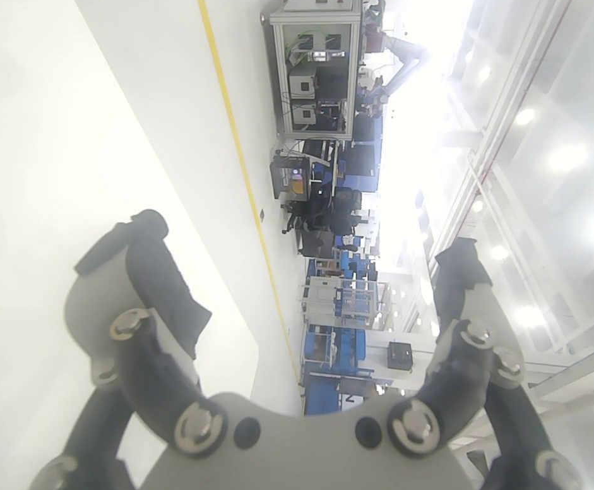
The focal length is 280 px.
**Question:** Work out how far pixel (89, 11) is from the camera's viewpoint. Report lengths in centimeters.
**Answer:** 102 cm

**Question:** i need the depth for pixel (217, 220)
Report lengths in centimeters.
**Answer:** 212 cm

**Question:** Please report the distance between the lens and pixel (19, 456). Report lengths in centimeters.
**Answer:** 26 cm

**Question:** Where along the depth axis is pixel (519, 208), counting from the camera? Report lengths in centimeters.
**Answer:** 505 cm

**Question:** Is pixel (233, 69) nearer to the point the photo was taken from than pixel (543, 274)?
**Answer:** yes

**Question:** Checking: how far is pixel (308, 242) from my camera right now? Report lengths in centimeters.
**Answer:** 503 cm

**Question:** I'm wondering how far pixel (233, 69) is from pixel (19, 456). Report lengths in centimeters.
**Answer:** 240 cm

